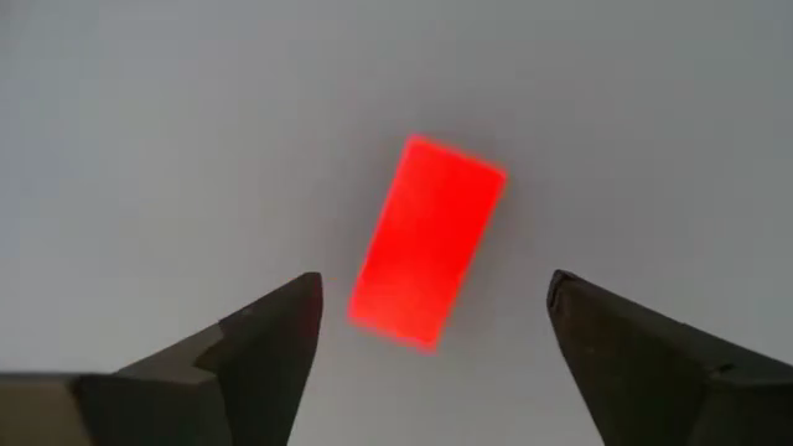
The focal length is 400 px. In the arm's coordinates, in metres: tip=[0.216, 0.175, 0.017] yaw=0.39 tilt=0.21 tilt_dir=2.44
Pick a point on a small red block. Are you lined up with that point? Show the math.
Small red block: at (447, 186)
Spot straight below the gripper: (437, 288)
Error right in the picture ≈ 0.003 m
Error up in the picture ≈ 0.029 m
Picture right, in the arm's axes = (cos(yaw), sin(yaw)) = (cos(0.39), sin(0.39)) = (0.925, 0.380)
Picture up, in the arm's axes = (-sin(yaw), cos(yaw)) = (-0.380, 0.925)
Move = error right · picture right + error up · picture up = 0.003 · (0.925, 0.380) + 0.029 · (-0.380, 0.925) = (-0.008, 0.028) m
Goal = tip + move = (0.216, 0.175) + (-0.008, 0.028) = (0.208, 0.203) m
Distance to move = √((-0.008)² + 0.028²) = 0.029 m
Lined up (within 0.02 m)? 0.029 ≥ 0.02, so no
